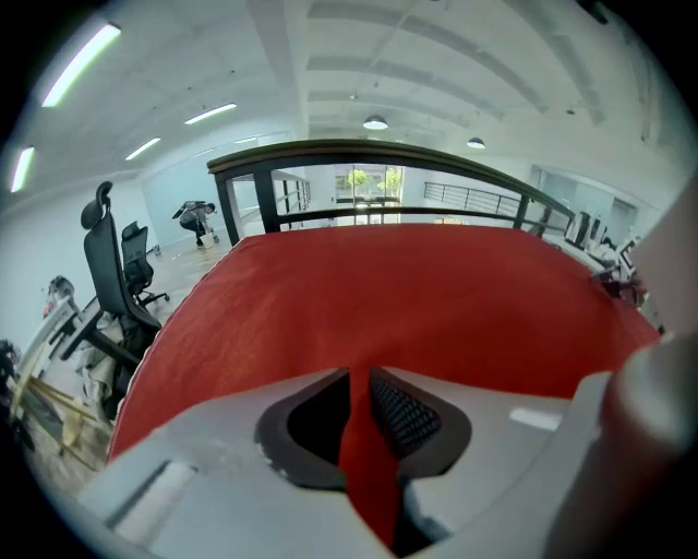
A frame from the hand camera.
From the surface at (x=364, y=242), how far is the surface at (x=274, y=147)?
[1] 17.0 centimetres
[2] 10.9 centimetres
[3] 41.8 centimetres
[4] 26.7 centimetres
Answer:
3
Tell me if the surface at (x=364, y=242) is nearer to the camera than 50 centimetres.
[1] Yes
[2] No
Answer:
1
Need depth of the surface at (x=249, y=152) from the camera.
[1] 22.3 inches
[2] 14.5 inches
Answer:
2
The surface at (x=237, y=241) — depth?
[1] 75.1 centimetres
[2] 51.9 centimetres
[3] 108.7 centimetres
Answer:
2
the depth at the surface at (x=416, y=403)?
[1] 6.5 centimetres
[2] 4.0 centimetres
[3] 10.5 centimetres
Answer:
1
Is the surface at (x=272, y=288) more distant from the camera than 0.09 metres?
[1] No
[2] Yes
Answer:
2
